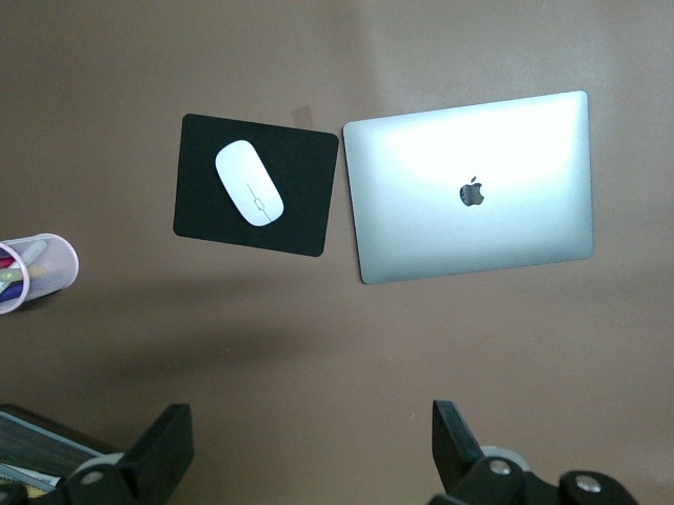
The depth of the spot at pixel (470,228) is 52.7cm.
The spot at pixel (34,202) lies at a distance from the spot at pixel (544,36) of about 69.9cm.
In this image, the depth of the spot at pixel (159,167) is roughly 53.8cm.
The distance separating the spot at pixel (118,215) and the spot at pixel (470,228) is roughly 47.0cm.
The spot at pixel (544,36) sits 49.1cm from the camera.
